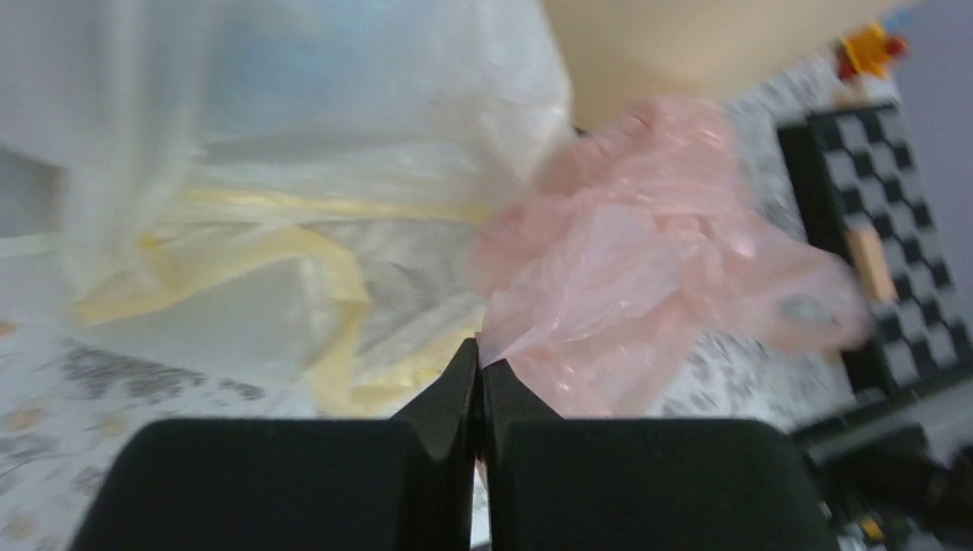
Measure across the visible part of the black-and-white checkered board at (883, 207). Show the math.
Real size: about 30.0 cm
Edge pixels: (855, 112), (933, 372)
Apparent size = sqrt((933 - 855)^2 + (372 - 112)^2) = 271 px
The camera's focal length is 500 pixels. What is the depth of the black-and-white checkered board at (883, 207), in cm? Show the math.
Distance from the camera = focal length * real size / apparent size = 500 * 30.0 / 271 = 55.4 cm
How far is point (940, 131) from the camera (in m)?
0.653
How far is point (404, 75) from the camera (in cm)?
24.7
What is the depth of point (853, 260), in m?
0.513
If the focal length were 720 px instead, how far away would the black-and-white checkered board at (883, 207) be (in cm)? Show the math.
Distance from the camera = focal length * real size / apparent size = 720 * 30.0 / 271 = 79.7 cm
